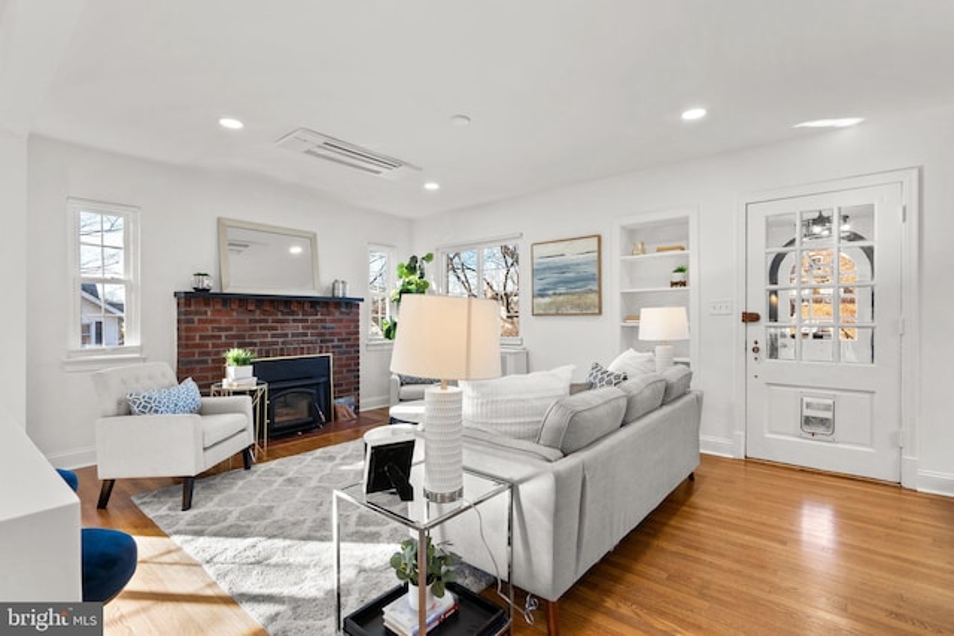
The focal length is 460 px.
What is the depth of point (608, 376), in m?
2.848
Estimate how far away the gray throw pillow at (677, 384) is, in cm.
294.9
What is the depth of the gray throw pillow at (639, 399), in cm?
243.8
